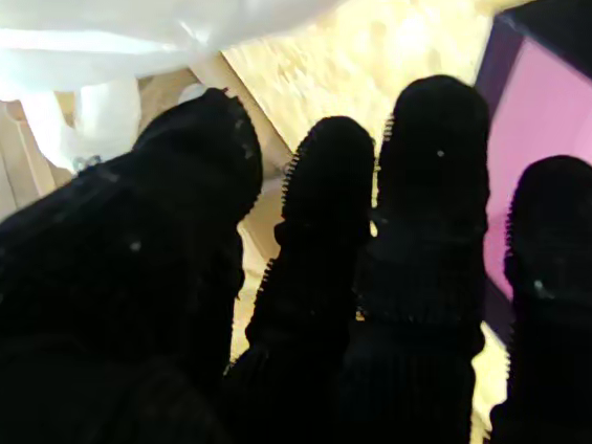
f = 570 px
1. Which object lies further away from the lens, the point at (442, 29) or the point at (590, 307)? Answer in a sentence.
The point at (442, 29), it's more distant.
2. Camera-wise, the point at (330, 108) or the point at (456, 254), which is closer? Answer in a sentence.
The closer one is the point at (456, 254).
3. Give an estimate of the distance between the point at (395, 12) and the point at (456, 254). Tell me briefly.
Roughly 0.27 m in a straight line.
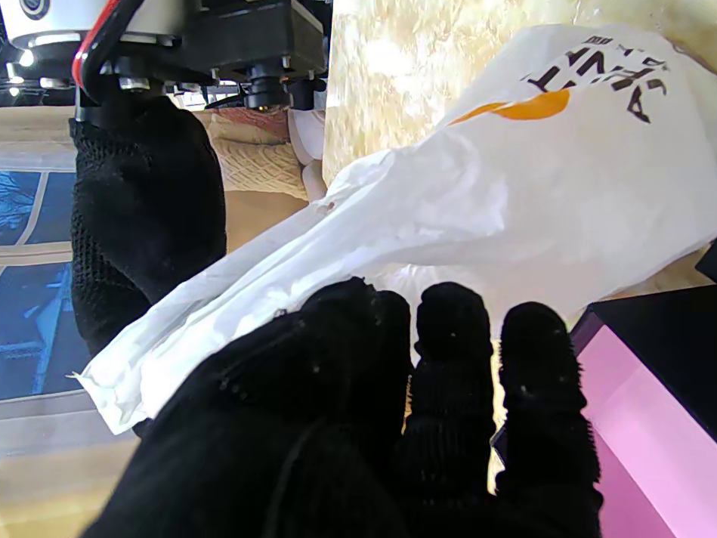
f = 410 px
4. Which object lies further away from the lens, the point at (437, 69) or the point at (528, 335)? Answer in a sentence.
The point at (437, 69), it's more distant.
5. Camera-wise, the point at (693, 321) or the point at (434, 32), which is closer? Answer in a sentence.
The closer one is the point at (693, 321).
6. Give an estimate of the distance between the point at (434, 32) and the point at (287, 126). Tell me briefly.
Roughly 0.78 m in a straight line.
